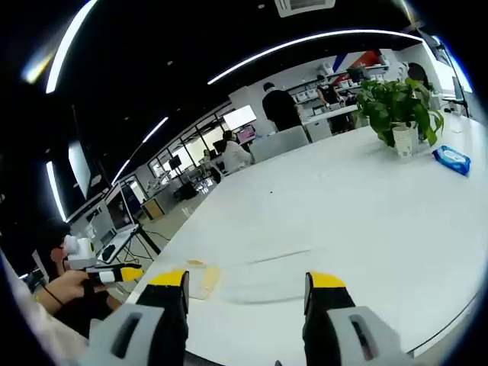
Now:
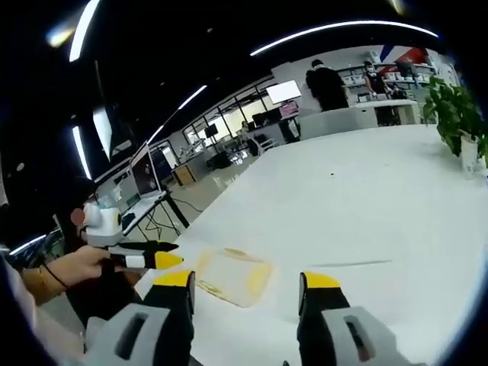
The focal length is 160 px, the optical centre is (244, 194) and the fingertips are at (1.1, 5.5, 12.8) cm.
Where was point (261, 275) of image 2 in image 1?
[213, 276]
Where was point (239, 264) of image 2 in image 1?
[196, 271]
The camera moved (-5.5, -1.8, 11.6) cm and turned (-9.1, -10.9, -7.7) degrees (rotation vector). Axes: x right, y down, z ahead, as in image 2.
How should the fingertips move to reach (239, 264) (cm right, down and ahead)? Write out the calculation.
Same point in image 1: (196, 271)
Lens distortion: too large to triangulate
Depth by eye ≈ 32.3 cm
Right of the camera ≈ -1.2 cm
Down from the camera ≈ 15.1 cm
From the fingertips = (right, down, depth) − fingertips = (-1.2, 15.1, 32.3) − (1.1, 5.5, 12.8) = (-2.3, 9.6, 19.5) cm
Between the fingers? no
